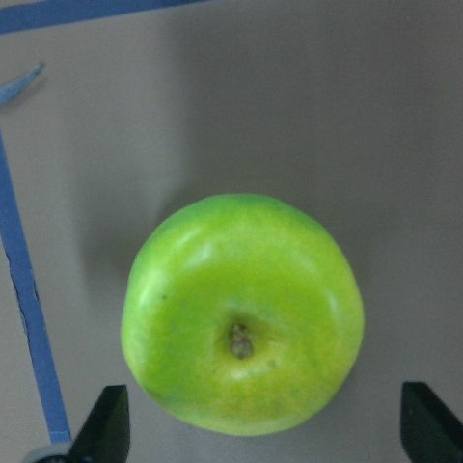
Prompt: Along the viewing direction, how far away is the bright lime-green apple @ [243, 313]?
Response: About 14.7 centimeters from the camera.

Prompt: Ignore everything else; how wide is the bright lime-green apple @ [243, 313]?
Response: That'd be about 8.4 centimeters.

